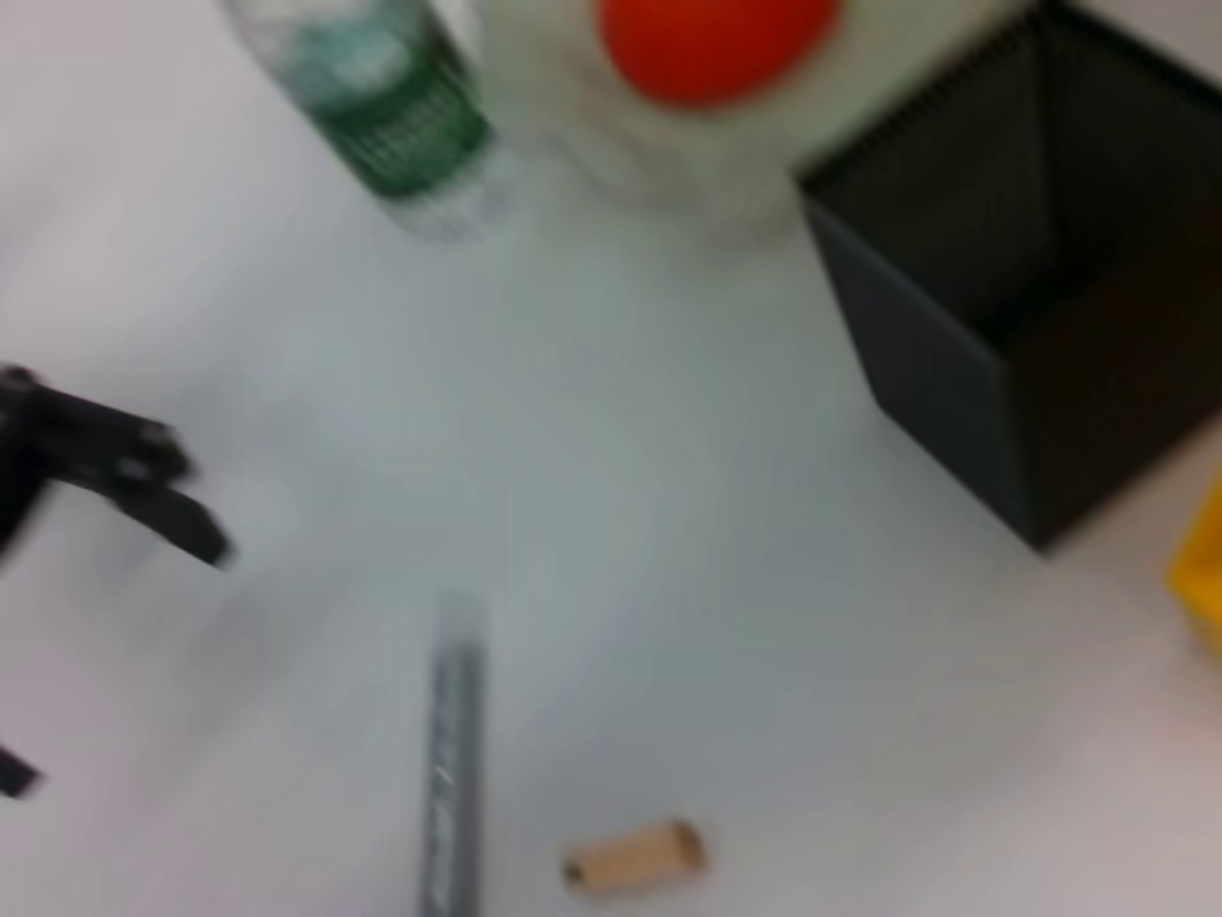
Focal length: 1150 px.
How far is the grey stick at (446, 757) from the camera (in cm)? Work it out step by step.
True size ≈ 1.6 cm
Endpoints: (426, 756), (482, 759)
Size in pixels = √((482 - 426)² + (759 - 756)²) = 56 px
Depth = focal length × true size / size in pixels = 1150 × 1.6 / 56 = 32.9 cm
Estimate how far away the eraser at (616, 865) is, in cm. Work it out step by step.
True size ≈ 3.9 cm
Endpoints: (565, 881), (702, 840)
Size in pixels = √((702 - 565)² + (881 - 840)²) = 143 px
Depth = focal length × true size / size in pixels = 1150 × 3.9 / 143 = 31.4 cm
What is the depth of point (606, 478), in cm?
36.4
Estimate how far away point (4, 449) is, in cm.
32.6
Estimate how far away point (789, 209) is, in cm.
38.7
